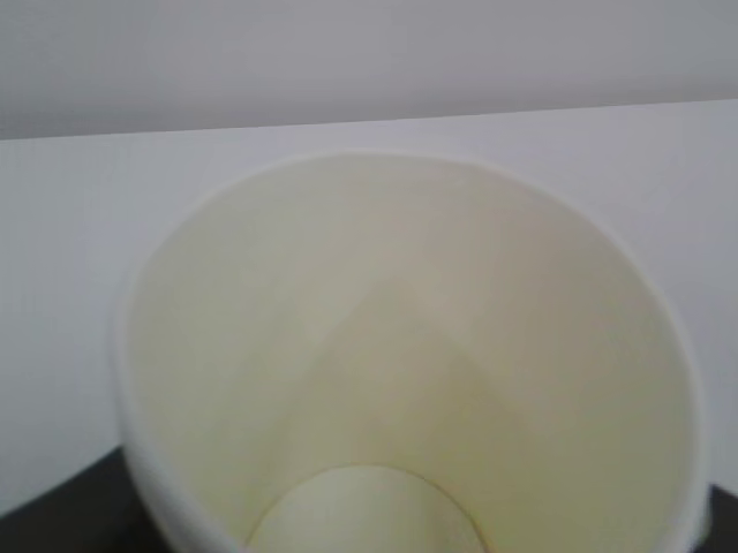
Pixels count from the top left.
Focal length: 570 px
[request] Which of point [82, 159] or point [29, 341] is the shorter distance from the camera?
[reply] point [29, 341]
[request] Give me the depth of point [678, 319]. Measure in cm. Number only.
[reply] 20.2
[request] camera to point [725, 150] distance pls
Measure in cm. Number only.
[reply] 32.1
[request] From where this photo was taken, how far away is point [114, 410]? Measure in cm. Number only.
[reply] 15.6
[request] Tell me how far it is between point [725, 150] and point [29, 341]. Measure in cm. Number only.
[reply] 34.7
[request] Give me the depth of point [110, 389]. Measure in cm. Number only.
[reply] 16.1
